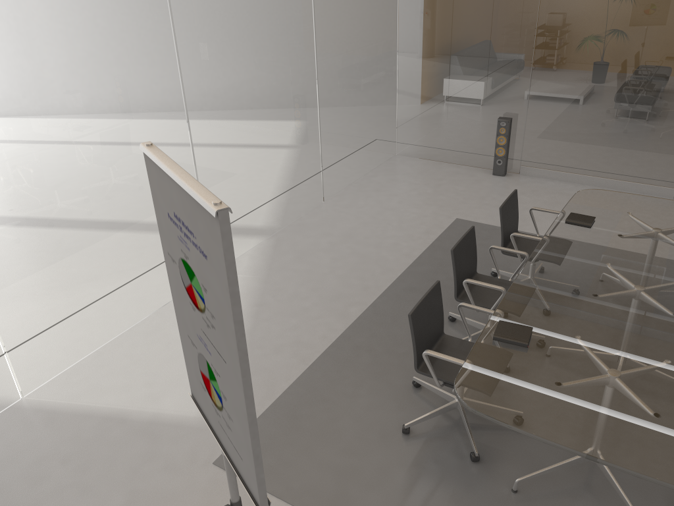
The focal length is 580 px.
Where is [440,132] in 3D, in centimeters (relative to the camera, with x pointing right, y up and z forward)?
(135, 157, 761)

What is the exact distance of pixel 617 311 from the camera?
3.32 meters

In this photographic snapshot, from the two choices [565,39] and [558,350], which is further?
[565,39]

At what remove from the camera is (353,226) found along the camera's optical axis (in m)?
6.11

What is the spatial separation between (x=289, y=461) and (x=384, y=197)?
12.9 ft

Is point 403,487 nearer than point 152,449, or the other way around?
point 403,487

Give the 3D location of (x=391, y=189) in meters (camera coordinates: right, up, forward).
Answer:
(0.66, 0.76, 6.99)

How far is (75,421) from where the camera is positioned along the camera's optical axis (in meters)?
3.73

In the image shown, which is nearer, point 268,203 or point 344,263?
point 344,263

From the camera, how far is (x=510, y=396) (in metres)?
2.75

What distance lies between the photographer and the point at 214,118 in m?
4.91

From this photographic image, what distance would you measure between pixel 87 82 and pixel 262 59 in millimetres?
1842

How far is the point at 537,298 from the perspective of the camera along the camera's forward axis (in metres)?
3.48

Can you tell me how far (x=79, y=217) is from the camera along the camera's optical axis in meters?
4.01

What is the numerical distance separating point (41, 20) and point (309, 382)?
2.80 metres

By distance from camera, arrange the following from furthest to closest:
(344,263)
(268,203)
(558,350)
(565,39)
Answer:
(565,39) → (268,203) → (344,263) → (558,350)

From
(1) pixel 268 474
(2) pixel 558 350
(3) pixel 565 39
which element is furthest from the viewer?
(3) pixel 565 39

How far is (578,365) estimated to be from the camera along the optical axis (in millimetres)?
2924

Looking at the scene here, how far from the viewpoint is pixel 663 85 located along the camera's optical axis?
6.06 meters

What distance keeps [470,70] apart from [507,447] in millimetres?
4992

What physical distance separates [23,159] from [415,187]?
4.48m

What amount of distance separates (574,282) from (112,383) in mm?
3148

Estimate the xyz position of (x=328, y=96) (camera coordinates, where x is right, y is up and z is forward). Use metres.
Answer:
(-0.10, 1.69, 6.32)
